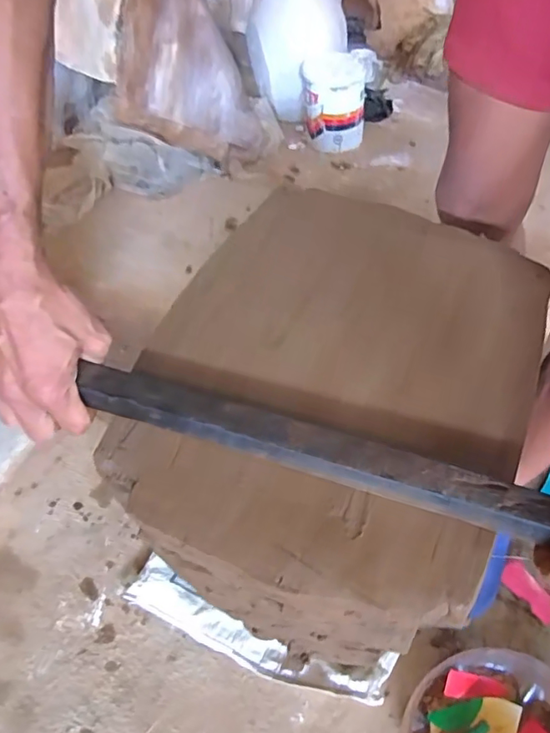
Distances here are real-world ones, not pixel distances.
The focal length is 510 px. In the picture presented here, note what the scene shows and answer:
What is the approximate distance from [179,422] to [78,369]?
92 mm

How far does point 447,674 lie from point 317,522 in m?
0.469

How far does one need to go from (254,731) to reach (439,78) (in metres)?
1.996

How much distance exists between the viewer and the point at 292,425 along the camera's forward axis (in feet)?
1.252

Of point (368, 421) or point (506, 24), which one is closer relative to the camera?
point (368, 421)

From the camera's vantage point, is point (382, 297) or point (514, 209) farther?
point (514, 209)

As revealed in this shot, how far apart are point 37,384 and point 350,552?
25.9 cm

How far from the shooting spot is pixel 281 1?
1.544 metres

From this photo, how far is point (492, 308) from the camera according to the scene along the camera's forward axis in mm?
465

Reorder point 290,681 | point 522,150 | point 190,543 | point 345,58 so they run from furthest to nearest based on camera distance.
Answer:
1. point 345,58
2. point 290,681
3. point 522,150
4. point 190,543

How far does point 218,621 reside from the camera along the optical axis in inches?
29.73

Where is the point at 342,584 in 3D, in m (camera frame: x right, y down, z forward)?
(0.047, 0.151, 0.328)

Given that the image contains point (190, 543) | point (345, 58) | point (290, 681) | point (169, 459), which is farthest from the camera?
point (345, 58)

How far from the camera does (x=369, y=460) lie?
0.353m

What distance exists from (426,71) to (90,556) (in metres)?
1.838

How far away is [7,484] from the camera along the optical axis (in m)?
0.979

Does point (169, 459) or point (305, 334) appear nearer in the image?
point (169, 459)

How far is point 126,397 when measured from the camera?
0.411 meters

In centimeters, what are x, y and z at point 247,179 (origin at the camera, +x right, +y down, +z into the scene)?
(-6.3, -52.4, 157.0)

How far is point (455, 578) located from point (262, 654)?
20.19 inches

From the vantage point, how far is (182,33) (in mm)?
1514

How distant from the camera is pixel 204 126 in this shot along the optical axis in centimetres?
148.6

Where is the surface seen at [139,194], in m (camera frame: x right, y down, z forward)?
(-0.360, -0.461, 1.556)
